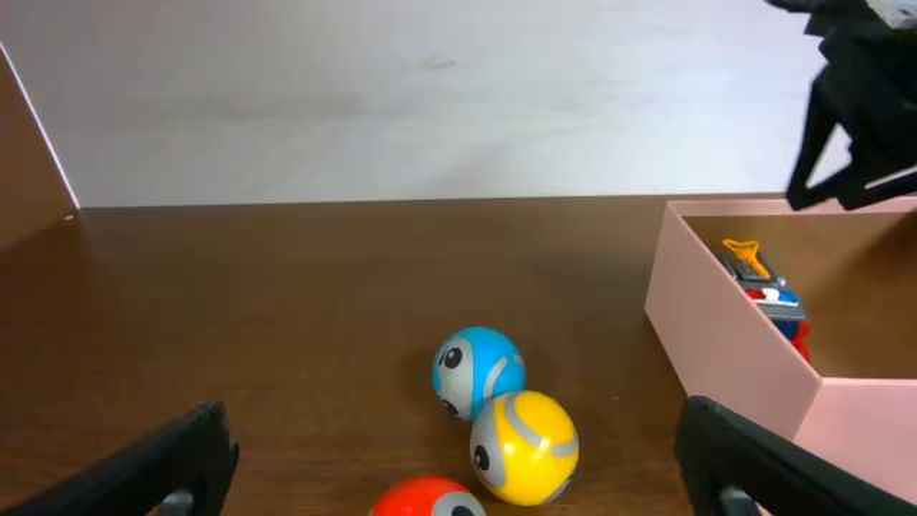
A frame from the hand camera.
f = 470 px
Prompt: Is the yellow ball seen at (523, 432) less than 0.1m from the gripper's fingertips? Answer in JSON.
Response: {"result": false}

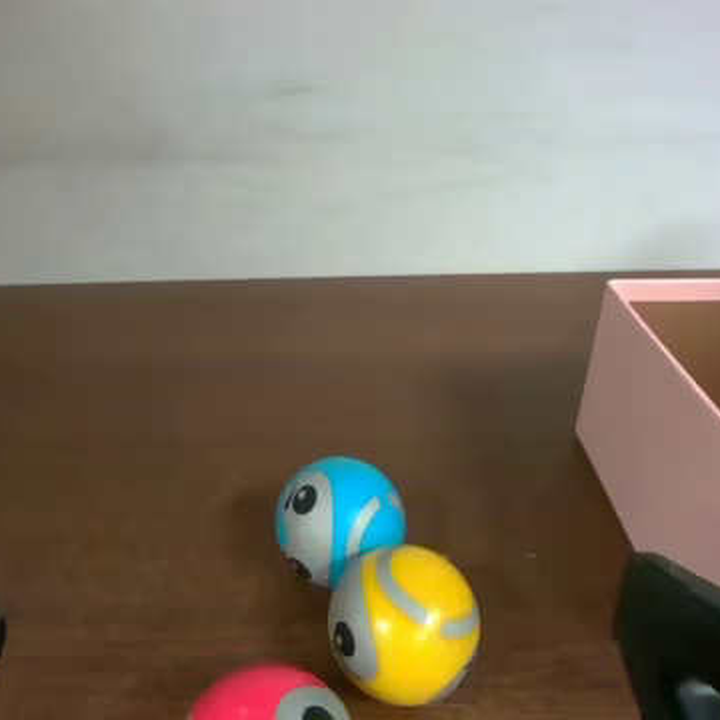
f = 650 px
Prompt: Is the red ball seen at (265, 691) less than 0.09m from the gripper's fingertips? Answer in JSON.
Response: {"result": false}

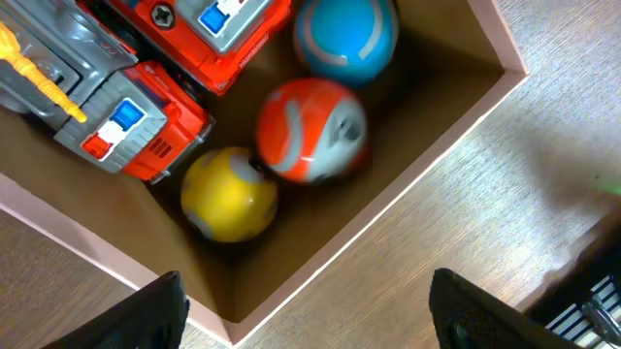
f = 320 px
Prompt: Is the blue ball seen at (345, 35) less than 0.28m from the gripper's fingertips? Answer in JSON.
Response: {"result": true}

